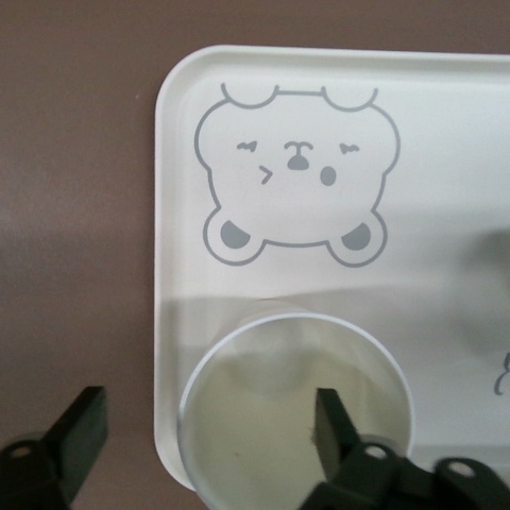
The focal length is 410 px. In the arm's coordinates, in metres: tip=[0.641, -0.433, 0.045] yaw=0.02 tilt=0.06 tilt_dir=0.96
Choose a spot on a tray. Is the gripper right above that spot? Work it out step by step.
Tray: at (377, 190)
Going straight down, the gripper lands at: (210, 415)
Gap right in the image ~ 0.086 m
Gap up in the image ~ 0.093 m
Image right, in the arm's axes = (cos(yaw), sin(yaw)) = (cos(0.02), sin(0.02)) = (1.000, 0.020)
Image up, in the arm's axes = (-sin(yaw), cos(yaw)) = (-0.020, 1.000)
Move = gap right * image right + gap up * image up = 0.086 * (1.000, 0.020) + 0.093 * (-0.020, 1.000) = (0.084, 0.095) m
Goal = tip + move = (0.641, -0.433) + (0.084, 0.095) = (0.725, -0.338) m
Distance to move = sqrt(0.084**2 + 0.095**2) = 0.127 m
Lined up (within 0.02 m)? 0.127 >= 0.02, so no
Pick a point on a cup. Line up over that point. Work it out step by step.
Cup: at (248, 451)
Going straight down, the gripper lands at: (210, 415)
Gap right in the image ~ 0.015 m
Gap up in the image ~ -0.016 m
Image right, in the arm's axes = (cos(yaw), sin(yaw)) = (cos(0.02), sin(0.02)) = (1.000, 0.020)
Image up, in the arm's axes = (-sin(yaw), cos(yaw)) = (-0.020, 1.000)
Move = gap right * image right + gap up * image up = 0.015 * (1.000, 0.020) + (-0.016) * (-0.020, 1.000) = (0.015, -0.016) m
Goal = tip + move = (0.641, -0.433) + (0.015, -0.016) = (0.656, -0.449) m
Distance to move = sqrt(0.015**2 + (-0.016)**2) = 0.022 m
Lined up already (within 0.02 m)? 0.022 >= 0.02, so no
